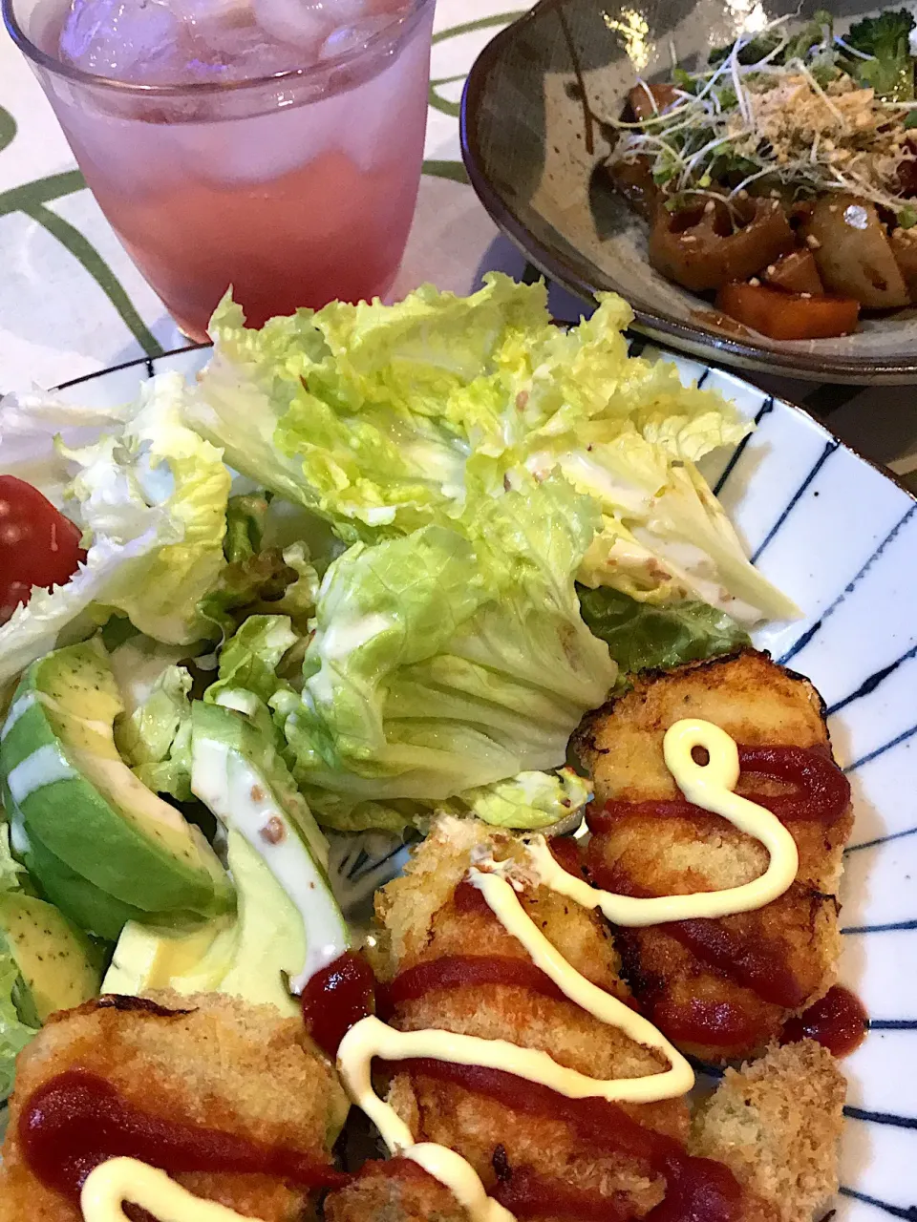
Q1. Looking at this photo, what's the depth of the avocado slice seen at (269, 832)?
1. 6.1 inches
2. 21.7 inches
3. 11.5 inches
4. 40.7 inches
A1. 3

Q2. Determine whether the fried food piece seen at (714, 858) is narrower than 5 inches.
1. No
2. Yes
A2. 2

Q3. Need depth of the carrot piece seen at (787, 312) from the camera.
1. 7.0 inches
2. 3.3 inches
3. 14.9 inches
A3. 3

